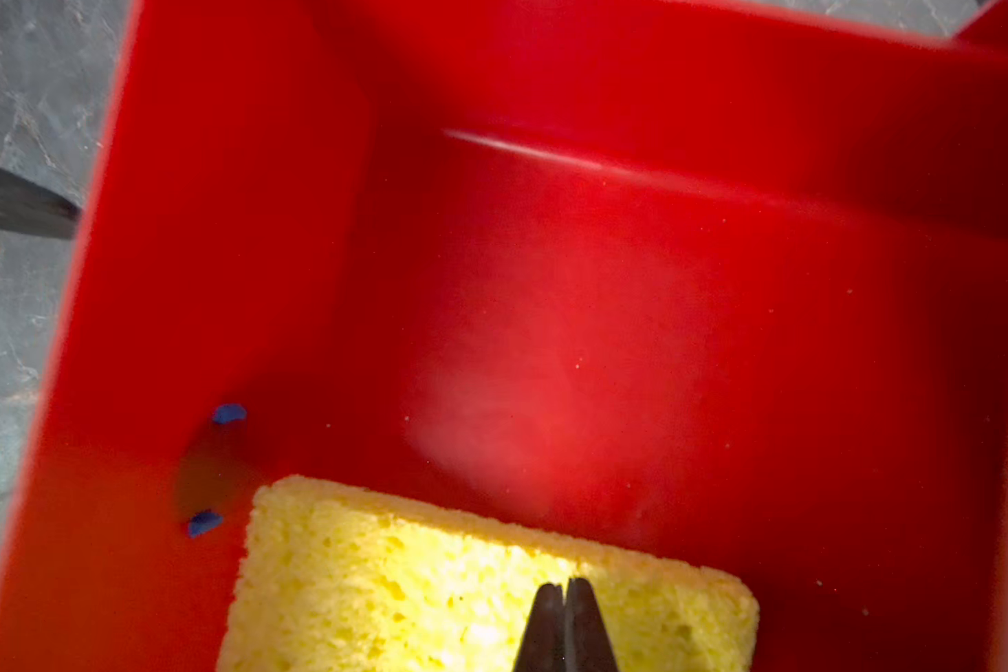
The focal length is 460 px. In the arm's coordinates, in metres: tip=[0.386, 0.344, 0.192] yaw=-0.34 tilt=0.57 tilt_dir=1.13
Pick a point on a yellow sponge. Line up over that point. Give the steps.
Yellow sponge: pixel (385, 589)
Where the gripper would land: (561, 569)
Gap right in the image ≈ -0.042 m
Gap up in the image ≈ -0.003 m
Image right, in the arm's axes = (cos(yaw), sin(yaw)) = (cos(-0.34), sin(-0.34)) = (0.943, -0.333)
Image up, in the arm's axes = (-sin(yaw), cos(yaw)) = (0.333, 0.943)
Move = gap right * image right + gap up * image up = -0.042 * (0.943, -0.333) + (-0.003) * (0.333, 0.943) = (-0.041, 0.011) m
Goal = tip + move = (0.386, 0.344) + (-0.041, 0.011) = (0.345, 0.355) m
Length of the move = sqrt((-0.041)^2 + 0.011^2) = 0.042 m
Lined up to begin with (within 0.02 m)? 0.042 >= 0.02, so no
